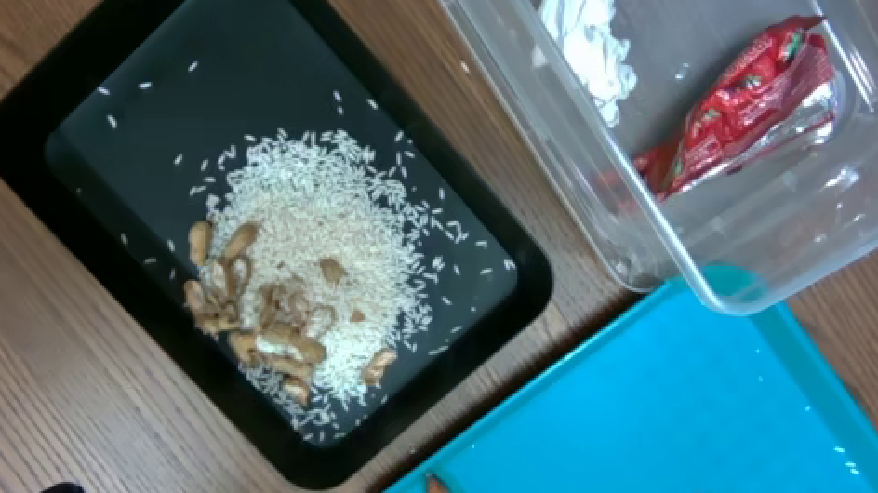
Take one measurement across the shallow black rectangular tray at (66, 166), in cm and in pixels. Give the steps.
Real size ≈ 19.6 cm
Edges: (141, 323), (397, 87)
Size in pixels = √((397 - 141)² + (323 - 87)²) = 348 px
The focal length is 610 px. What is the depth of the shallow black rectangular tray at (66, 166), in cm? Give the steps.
Distance = focal length · real size / size in pixels = 610 · 19.6 / 348 = 34.4 cm
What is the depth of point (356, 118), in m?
0.346
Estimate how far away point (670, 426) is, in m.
0.369
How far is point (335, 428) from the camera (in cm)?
37.0
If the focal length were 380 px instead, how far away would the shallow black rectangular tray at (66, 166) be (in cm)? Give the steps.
Distance = focal length · real size / size in pixels = 380 · 19.6 / 348 = 21.4 cm
